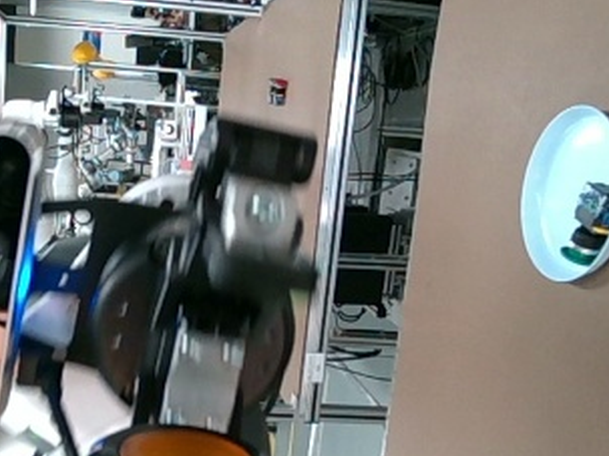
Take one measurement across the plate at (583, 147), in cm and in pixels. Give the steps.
Physical span: about 18.7 cm
Opposite edges: (577, 105), (577, 278)
Span in pixels = 278 - 105 = 173 px
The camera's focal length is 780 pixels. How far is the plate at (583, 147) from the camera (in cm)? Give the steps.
Depth = focal length * physical span / span in pixels = 780 * 18.7 / 173 = 84.3 cm
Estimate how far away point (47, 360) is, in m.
0.271
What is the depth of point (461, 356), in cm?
109.4
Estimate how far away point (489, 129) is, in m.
1.058
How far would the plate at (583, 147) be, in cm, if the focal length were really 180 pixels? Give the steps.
Depth = focal length * physical span / span in pixels = 180 * 18.7 / 173 = 19.5 cm
